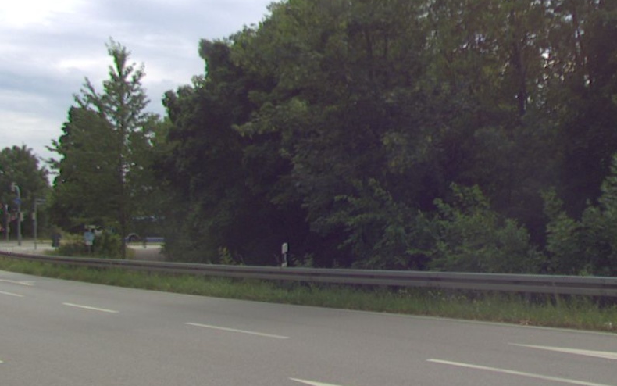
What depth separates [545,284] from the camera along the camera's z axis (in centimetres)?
1308

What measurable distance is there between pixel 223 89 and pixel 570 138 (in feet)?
45.4

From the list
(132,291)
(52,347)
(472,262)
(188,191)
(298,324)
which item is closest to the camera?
(52,347)

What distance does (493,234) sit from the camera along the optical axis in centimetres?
1686

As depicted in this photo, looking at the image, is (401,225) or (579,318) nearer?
(579,318)

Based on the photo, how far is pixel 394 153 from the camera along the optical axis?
60.0 ft

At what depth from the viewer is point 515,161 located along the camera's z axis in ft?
74.8

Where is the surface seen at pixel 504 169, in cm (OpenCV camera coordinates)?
(637, -75, 2481)

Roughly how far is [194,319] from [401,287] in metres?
4.19

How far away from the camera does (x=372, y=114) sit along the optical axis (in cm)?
2030

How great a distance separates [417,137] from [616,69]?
19.2ft

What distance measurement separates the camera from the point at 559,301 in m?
13.0

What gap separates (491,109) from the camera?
75.5ft

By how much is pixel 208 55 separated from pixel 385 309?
19613 mm

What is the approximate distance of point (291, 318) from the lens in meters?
14.9

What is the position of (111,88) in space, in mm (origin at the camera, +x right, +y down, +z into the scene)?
(-8346, -4353, 34860)

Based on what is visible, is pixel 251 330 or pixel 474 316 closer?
pixel 251 330

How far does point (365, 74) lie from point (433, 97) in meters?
1.80

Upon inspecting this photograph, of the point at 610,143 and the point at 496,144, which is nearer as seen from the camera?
the point at 610,143

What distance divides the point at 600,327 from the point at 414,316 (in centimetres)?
401

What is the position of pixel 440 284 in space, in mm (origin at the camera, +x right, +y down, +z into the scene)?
(2611, 1751, 15128)

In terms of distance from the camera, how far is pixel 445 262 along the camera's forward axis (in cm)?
1652

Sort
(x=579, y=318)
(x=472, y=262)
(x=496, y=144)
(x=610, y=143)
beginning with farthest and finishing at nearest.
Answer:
(x=496, y=144)
(x=610, y=143)
(x=472, y=262)
(x=579, y=318)
